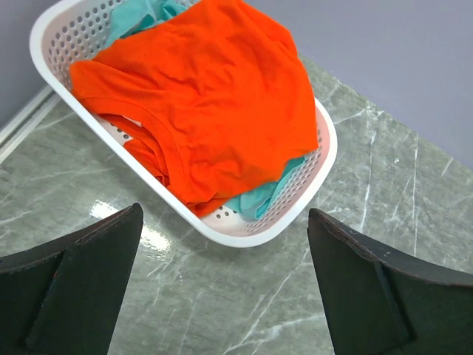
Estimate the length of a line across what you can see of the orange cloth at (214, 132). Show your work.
Physical size ≈ 23.9 cm
Edge pixels: (162, 23), (243, 192)
Size in the image = √((243 − 162)² + (192 − 23)²) = 187 px
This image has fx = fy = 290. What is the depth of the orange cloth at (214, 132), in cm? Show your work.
Distance from the camera = focal length × physical size / size in the image = 290 × 23.9 / 187 = 37.1 cm
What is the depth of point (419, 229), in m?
0.50
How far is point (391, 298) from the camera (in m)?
0.07
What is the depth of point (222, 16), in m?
0.36
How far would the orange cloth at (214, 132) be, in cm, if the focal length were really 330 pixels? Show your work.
Distance from the camera = focal length × physical size / size in the image = 330 × 23.9 / 187 = 42.2 cm
